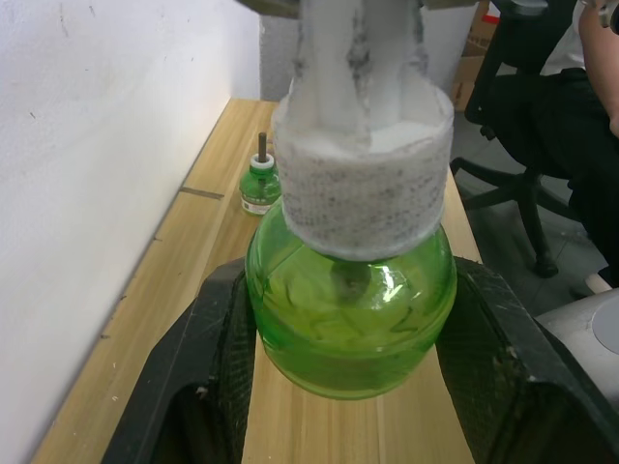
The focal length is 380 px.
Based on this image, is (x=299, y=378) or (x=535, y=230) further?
(x=535, y=230)

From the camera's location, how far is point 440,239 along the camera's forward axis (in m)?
0.071

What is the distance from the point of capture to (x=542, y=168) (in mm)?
934

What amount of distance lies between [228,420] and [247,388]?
0.038 ft

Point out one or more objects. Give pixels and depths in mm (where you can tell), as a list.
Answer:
- small green bottle [260,187]: 358 mm
- black office chair [514,135]

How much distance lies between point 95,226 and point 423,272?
263 millimetres

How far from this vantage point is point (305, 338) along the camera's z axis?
0.070 meters

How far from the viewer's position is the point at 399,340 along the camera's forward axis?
0.069m

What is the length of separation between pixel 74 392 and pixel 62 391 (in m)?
0.019

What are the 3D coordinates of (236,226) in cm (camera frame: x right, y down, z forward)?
(-6.5, -0.2, 35.2)

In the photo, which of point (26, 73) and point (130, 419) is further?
point (26, 73)

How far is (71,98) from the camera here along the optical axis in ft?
0.766

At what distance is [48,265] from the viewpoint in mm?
227

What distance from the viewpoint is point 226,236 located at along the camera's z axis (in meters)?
0.342

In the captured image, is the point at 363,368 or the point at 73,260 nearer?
the point at 363,368

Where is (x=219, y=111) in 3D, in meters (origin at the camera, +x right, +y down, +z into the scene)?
(-0.120, -0.159, 0.521)

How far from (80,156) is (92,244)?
61 mm

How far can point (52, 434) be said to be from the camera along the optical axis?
0.712ft
